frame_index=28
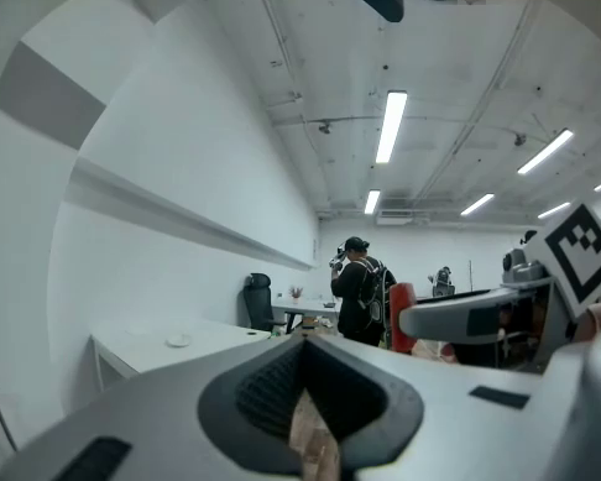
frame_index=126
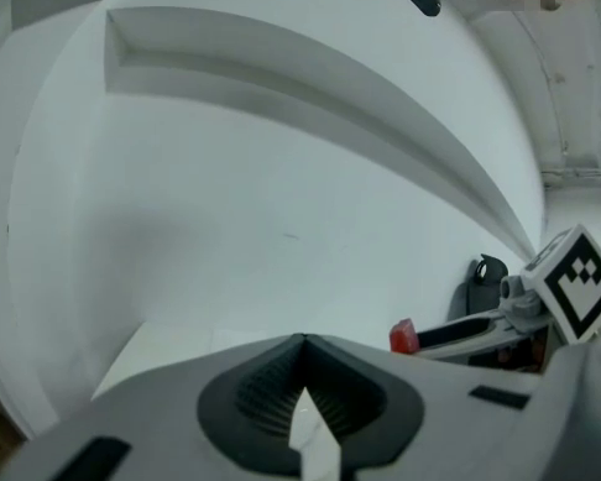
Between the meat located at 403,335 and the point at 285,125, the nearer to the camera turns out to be the meat located at 403,335.
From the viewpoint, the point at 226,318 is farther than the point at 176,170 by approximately 0.07m.
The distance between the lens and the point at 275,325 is 0.48m.
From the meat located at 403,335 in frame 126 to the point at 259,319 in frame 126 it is 0.40m.
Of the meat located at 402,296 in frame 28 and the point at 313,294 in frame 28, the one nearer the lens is the meat located at 402,296 in frame 28.
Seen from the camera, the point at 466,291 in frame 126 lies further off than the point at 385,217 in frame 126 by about 0.15m.
